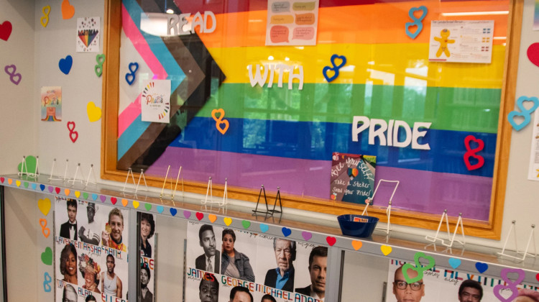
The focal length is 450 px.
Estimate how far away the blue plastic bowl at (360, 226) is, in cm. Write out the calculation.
Edges: (337, 218), (377, 222)
Actual size ≈ 17.3 cm
Size in pixels = √((377 - 337)² + (222 - 218)²) = 40 px
Distance = focal length × actual size / size in pixels = 450 × 17.3 / 40 = 194.6 cm
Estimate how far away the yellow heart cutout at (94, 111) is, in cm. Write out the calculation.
Edges: (91, 101), (91, 122)
Actual size ≈ 14.0 cm
Size in pixels = 122 - 101 = 21 px
Distance = focal length × actual size / size in pixels = 450 × 14.0 / 21 = 300.0 cm
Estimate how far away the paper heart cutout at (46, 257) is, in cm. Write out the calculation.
Edges: (47, 246), (46, 265)
Actual size ≈ 13.2 cm
Size in pixels = √((47 - 46)² + (265 - 246)²) = 19 px
Distance = focal length × actual size / size in pixels = 450 × 13.2 / 19 = 312.6 cm
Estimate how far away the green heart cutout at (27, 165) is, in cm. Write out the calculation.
Edges: (17, 165), (36, 165)
Actual size ≈ 13.6 cm
Size in pixels = 36 - 17 = 19 px
Distance = focal length × actual size / size in pixels = 450 × 13.6 / 19 = 322.1 cm
